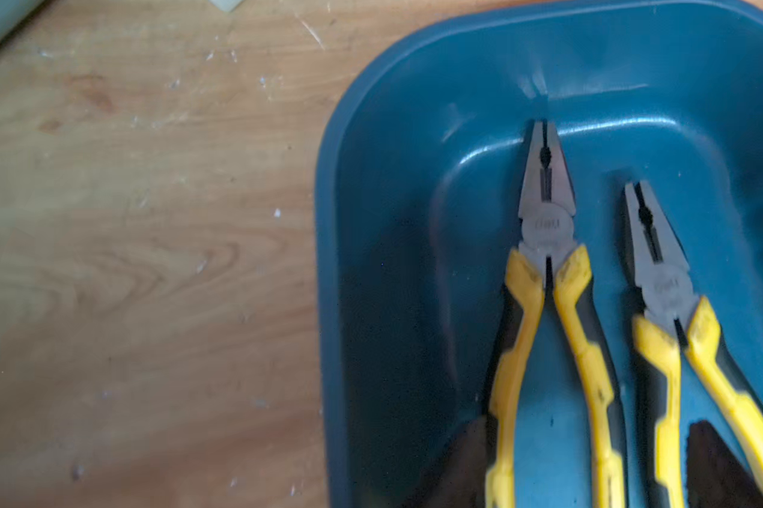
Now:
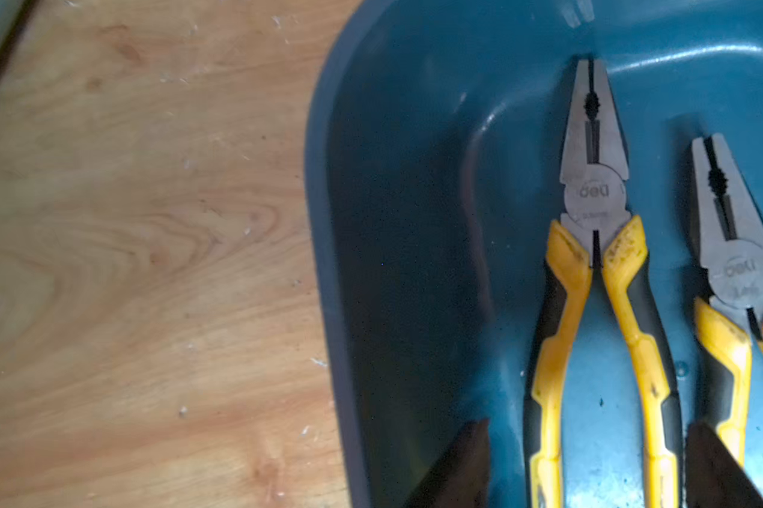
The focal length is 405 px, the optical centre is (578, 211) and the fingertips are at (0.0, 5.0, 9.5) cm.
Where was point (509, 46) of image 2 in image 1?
[480, 106]
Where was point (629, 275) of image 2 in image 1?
[577, 293]
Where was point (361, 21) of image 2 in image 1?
[368, 77]
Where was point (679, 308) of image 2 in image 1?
[618, 327]
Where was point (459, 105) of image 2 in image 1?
[433, 154]
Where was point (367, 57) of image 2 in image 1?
[370, 106]
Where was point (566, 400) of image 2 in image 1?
[520, 417]
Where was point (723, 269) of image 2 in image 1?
[653, 287]
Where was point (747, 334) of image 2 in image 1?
[675, 340]
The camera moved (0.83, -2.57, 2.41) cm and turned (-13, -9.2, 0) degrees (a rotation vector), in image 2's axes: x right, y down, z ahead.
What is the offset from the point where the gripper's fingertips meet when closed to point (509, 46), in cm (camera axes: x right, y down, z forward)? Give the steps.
Match in image 1: (480, 106)
Lens distortion: small
Without the rotation = (480, 106) rotated by (13, 9.2, 0) degrees = (541, 4)
Disparity in y = 4 - 46 = -42 px
Pixels from centre = 4 - 211 = -207 px
Depth = (focal length · move down - pixels from centre · move ahead) / disparity = (405 · (-2.57) - (-207) · 2.41) / (-42) = (-1040.85 - (-498.87)) / (-42) = -541.98 / (-42) = 12.9 cm
Right of the camera ≈ -2.2 cm
Down from the camera ≈ -4.9 cm
Offset = (right, down, depth) - fingertips = (-2.2, -4.9, 12.9) - (0.0, 5.0, 9.5) = (-2.2, -9.9, 3.4) cm
Between the fingers? no
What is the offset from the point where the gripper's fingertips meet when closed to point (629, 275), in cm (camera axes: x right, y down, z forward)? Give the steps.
Match in image 1: (577, 293)
Lens distortion: small
Without the rotation = (577, 293) rotated by (13, 9.2, 0) degrees = (642, 200)
Disparity in y = 200 - 275 = -75 px
Pixels from centre = 200 - 211 = -11 px
Depth = (focal length · move down - pixels from centre · move ahead) / disparity = (405 · (-2.57) - (-11) · 2.41) / (-75) = (-1040.85 - (-26.51)) / (-75) = -1014.34 / (-75) = 13.5 cm
Right of the camera = (x - centre x) · depth / focal length = (629 - 578) · 13.5 / 405 = 1.7 cm
Down from the camera = (y - centre y) · depth / focal length = (275 - 211) · 13.5 / 405 = 2.1 cm
Offset = (right, down, depth) - fingertips = (1.7, 2.1, 13.5) - (0.0, 5.0, 9.5) = (1.7, -2.9, 4.0) cm
Between the fingers? no
